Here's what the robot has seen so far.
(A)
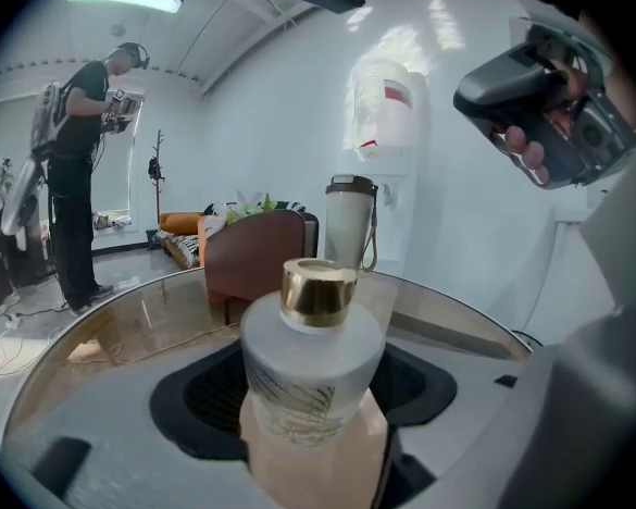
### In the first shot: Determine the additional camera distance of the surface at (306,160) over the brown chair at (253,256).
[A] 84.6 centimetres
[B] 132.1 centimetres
[A]

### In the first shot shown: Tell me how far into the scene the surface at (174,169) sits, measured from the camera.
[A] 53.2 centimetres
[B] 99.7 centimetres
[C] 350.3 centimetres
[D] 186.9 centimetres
[D]

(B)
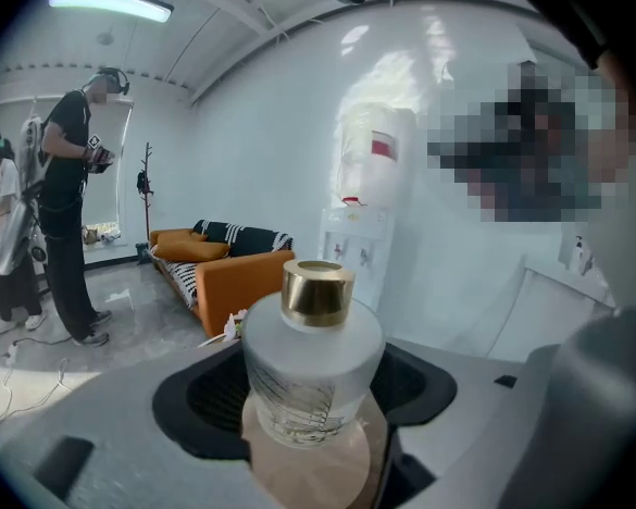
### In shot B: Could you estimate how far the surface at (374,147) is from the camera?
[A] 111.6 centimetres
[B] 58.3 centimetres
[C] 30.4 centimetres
[B]

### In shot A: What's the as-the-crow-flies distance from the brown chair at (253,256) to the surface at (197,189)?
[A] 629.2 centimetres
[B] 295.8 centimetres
[B]

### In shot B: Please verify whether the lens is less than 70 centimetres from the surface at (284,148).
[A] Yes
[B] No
[B]

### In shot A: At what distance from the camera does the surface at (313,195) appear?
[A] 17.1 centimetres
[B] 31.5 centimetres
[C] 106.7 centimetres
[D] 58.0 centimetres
[C]

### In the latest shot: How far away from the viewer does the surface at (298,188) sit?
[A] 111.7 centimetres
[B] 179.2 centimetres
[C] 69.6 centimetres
[A]

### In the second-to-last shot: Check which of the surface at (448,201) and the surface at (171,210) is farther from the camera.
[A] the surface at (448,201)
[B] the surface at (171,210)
[B]

